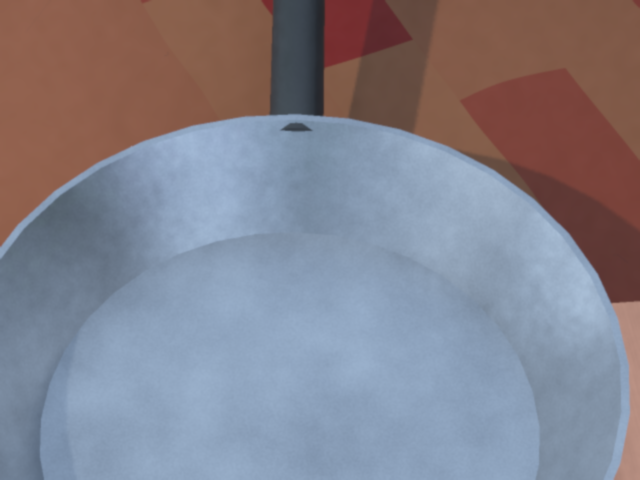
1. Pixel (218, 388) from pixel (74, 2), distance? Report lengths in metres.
About 0.232m.
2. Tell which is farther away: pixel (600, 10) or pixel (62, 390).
Pixel (600, 10).
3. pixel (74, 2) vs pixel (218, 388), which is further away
Pixel (74, 2).
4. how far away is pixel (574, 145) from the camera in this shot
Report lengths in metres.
About 0.742m.
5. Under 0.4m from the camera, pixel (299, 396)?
No.
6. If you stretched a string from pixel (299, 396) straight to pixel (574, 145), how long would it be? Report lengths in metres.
About 0.180m.
